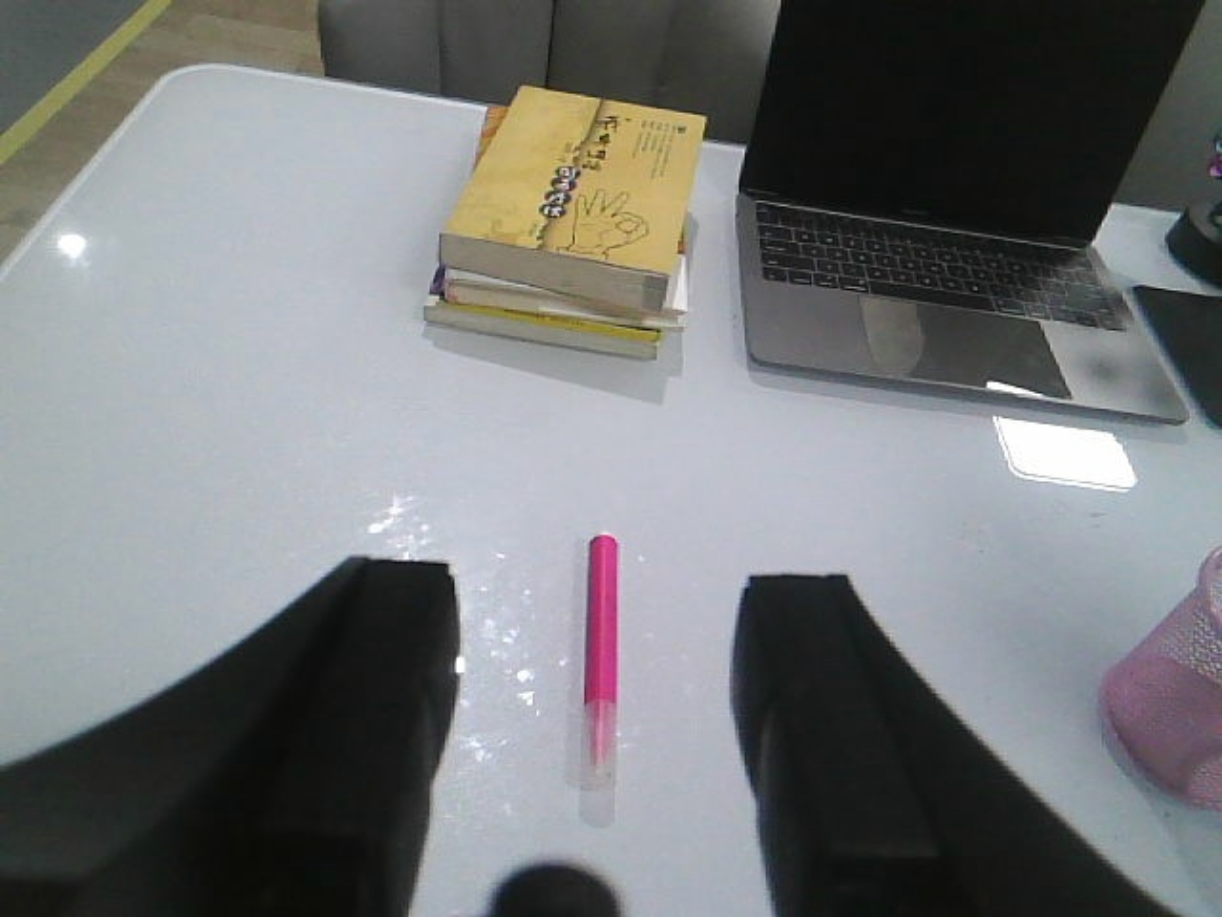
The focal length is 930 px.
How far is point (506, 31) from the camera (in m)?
1.023
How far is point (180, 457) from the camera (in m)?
0.499
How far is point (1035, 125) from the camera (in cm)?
72.5
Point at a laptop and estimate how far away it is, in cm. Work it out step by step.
Pixel: (940, 148)
Endpoints: (737, 196), (1106, 208)
Size in the image = √((1106 − 737)² + (208 − 196)²) = 369 px
Actual size ≈ 29.8 cm
Depth = focal length × actual size / size in the image = 930 × 29.8 / 369 = 75.1 cm
